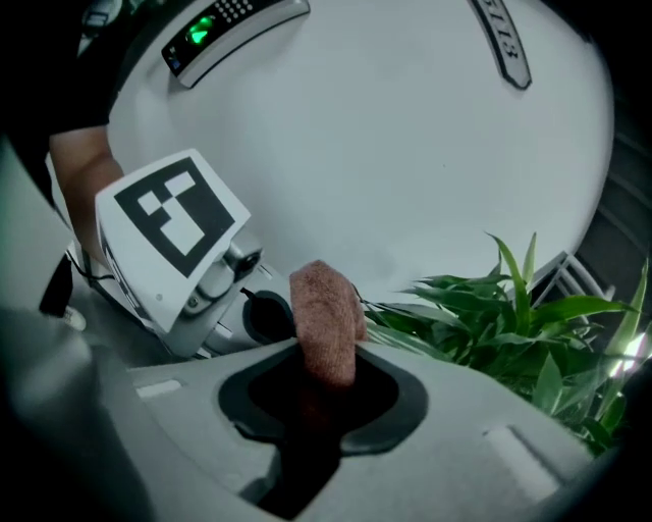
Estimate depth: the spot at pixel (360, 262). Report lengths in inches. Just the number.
12
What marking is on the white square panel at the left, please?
A black and white square marker
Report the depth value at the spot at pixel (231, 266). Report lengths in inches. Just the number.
4
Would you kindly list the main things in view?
In view are a white rounded surface, a keypad device with a green light, a panel with a printed marker, a person's arm, a brownish-pink fabric-like item and a green leafy plant.
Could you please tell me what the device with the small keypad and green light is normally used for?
It looks like an electronic keypad device, which is normally used for entering numbers or codes.
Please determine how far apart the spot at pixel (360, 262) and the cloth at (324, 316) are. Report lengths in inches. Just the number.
9
